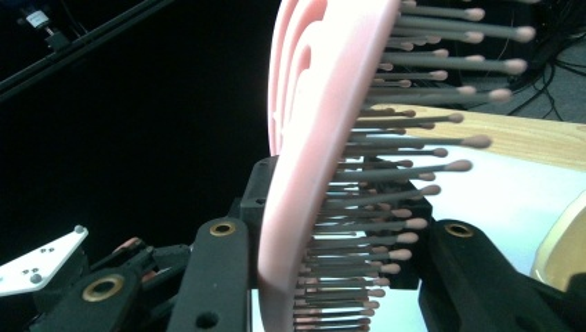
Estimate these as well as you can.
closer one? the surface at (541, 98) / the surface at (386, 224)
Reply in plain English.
It looks like the surface at (386, 224) is nearer.
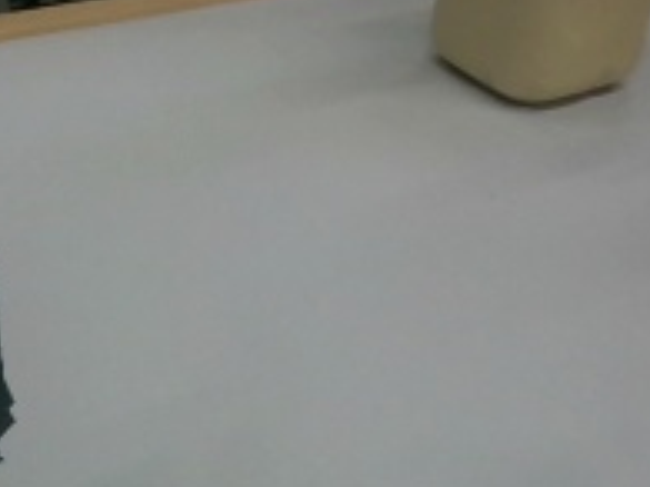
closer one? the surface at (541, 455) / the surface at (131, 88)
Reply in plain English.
It looks like the surface at (541, 455) is nearer.
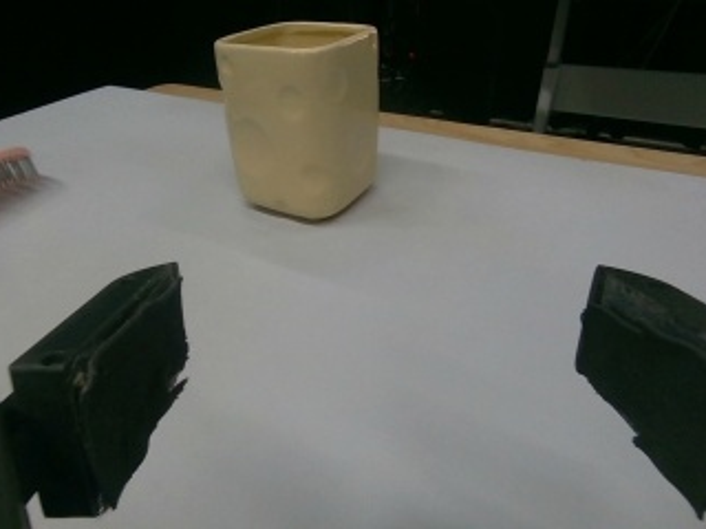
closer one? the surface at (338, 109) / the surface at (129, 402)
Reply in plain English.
It looks like the surface at (129, 402) is nearer.
